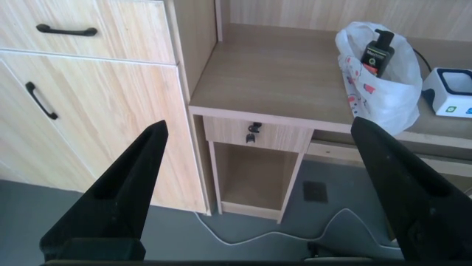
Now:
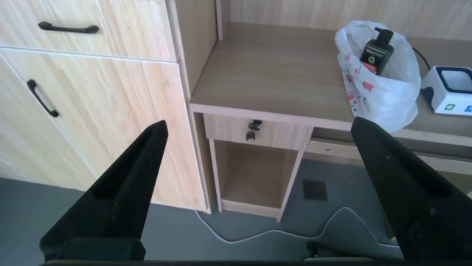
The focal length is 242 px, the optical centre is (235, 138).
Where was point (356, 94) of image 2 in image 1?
[357, 97]
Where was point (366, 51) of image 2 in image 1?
[366, 53]
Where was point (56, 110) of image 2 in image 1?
[55, 113]
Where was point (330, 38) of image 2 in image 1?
[330, 40]
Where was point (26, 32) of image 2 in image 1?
[24, 35]
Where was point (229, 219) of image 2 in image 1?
[229, 221]
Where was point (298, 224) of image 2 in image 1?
[298, 226]
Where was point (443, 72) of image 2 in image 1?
[444, 74]
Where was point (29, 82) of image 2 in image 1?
[27, 84]
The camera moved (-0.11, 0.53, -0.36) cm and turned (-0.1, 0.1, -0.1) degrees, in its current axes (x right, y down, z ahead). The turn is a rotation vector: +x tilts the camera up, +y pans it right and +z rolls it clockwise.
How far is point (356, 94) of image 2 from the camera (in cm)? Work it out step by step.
In image 1: (357, 97)
Lens distortion: small
Without the rotation = (357, 97) rotated by (0.1, -0.1, 0.1) degrees = (357, 97)
Disparity in y = 97 - 94 = 3 px, too small to triangulate
Depth ≈ 51.9 cm
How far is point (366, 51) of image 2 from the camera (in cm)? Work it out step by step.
In image 1: (366, 53)
Lens distortion: small
Without the rotation = (366, 53) rotated by (0.1, -0.1, 0.1) degrees = (366, 53)
Disparity in y = 53 - 51 = 2 px, too small to triangulate
Depth ≈ 56.5 cm
